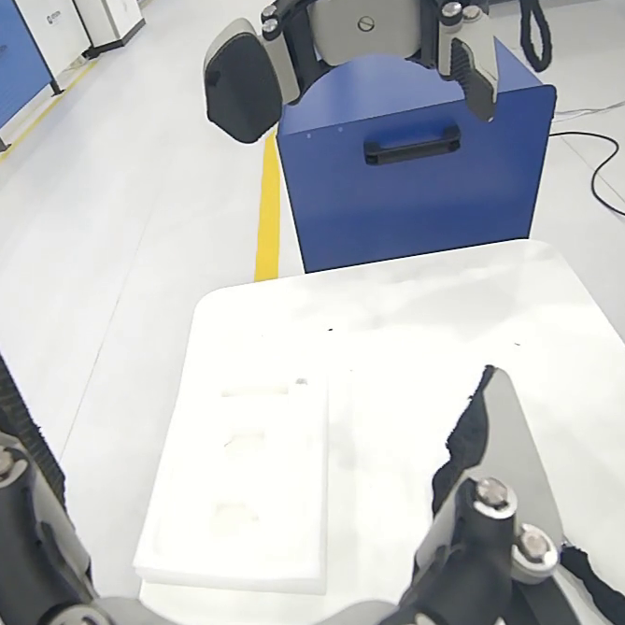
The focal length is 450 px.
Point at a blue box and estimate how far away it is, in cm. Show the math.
Location: (378, 109)
Endpoints: (284, 173), (548, 130)
Size in the image = √((548 − 284)² + (173 − 130)²) = 267 px
Real size ≈ 40.1 cm
Depth = focal length × real size ÷ size in the image = 450 × 40.1 ÷ 267 = 67.6 cm
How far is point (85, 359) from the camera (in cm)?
173.6
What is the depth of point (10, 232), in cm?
272.2
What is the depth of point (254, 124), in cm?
25.7
